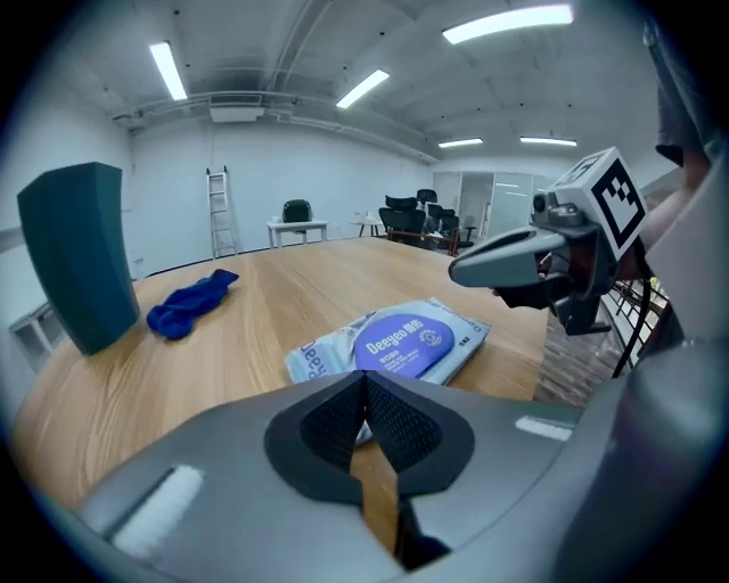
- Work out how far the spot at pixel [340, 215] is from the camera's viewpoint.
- 4183 millimeters.
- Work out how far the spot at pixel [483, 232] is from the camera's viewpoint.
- 4461 millimeters.
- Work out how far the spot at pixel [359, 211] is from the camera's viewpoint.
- 4448 millimeters.
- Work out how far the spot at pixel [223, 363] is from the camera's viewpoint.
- 148 millimeters.
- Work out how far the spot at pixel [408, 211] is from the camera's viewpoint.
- 1637 millimeters.
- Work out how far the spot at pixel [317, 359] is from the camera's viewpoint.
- 143 millimeters.
